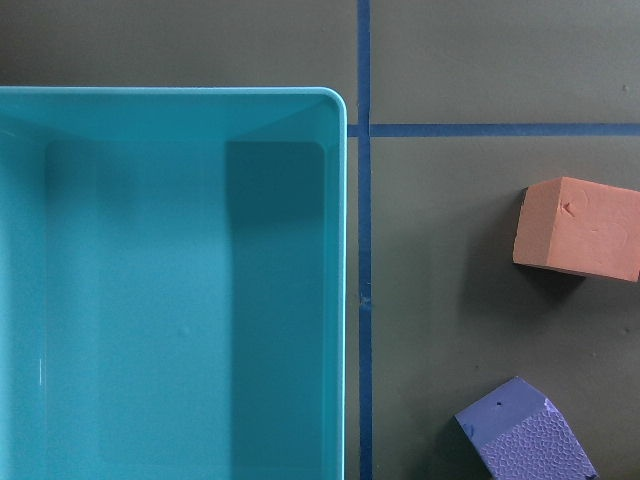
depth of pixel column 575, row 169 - 36.7 centimeters
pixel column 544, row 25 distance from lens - 36.5 centimeters
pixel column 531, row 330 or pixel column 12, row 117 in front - pixel column 12, row 117
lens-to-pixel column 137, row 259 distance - 36.5 centimeters
